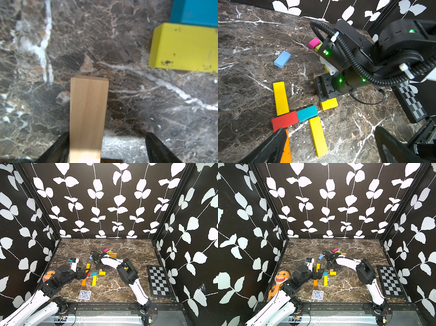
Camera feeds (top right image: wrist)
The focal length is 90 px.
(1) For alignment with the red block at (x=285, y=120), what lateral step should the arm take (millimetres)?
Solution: It's 114 mm to the left.
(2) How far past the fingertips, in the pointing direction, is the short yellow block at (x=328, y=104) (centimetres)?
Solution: 17.7 cm.
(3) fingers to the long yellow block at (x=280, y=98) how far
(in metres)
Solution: I estimate 0.212 m.
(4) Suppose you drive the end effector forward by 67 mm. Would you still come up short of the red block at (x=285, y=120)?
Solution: yes
